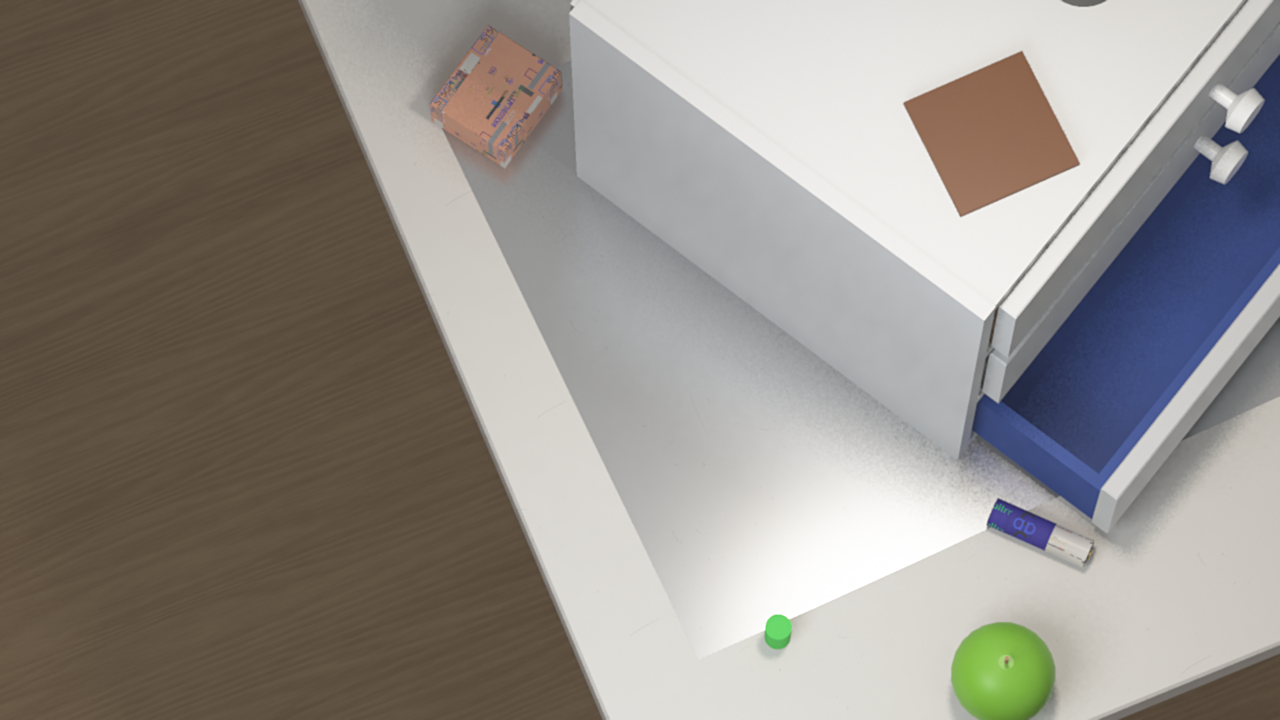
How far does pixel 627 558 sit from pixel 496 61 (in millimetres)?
326

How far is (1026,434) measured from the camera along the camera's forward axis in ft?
10.327

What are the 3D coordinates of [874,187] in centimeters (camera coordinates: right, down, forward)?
(13.4, -9.9, 297.7)

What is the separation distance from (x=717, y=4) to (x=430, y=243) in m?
0.336

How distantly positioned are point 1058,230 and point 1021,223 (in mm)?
23

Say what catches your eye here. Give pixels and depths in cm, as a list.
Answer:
- box (496, 96): 325.9 cm
- cap (778, 631): 316.2 cm

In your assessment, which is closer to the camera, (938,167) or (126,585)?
(938,167)

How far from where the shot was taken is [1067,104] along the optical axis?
2.992 metres

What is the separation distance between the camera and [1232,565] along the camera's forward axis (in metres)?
3.199

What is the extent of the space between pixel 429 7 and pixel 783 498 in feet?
1.291

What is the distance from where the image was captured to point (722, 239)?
3.174 metres

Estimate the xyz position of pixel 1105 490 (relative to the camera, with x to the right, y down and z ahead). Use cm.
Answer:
(27.9, 7.8, 312.3)

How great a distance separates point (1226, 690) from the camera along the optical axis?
13.001ft

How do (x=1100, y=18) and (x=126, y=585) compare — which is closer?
(x=1100, y=18)

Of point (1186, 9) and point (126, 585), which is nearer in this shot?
point (1186, 9)

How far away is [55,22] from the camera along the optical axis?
413.0 centimetres

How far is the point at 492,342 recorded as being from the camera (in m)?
3.245

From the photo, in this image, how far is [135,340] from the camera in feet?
13.289
